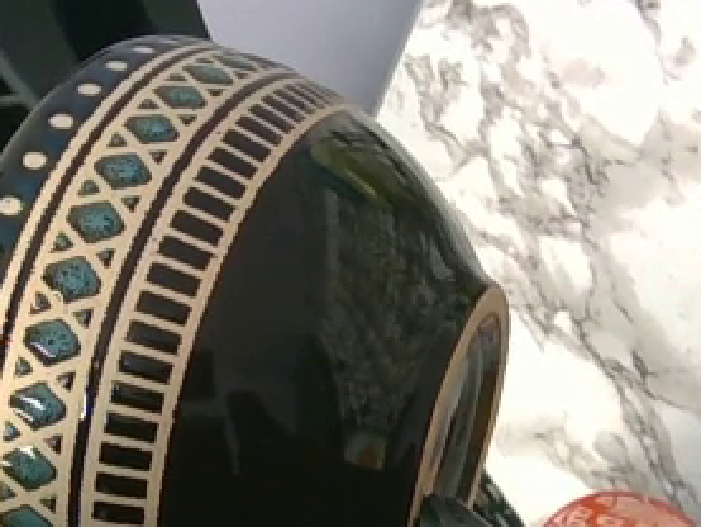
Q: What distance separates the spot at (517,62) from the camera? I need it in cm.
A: 54.3 cm.
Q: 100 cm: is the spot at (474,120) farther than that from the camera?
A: No.
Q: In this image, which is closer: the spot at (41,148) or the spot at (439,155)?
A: The spot at (41,148).
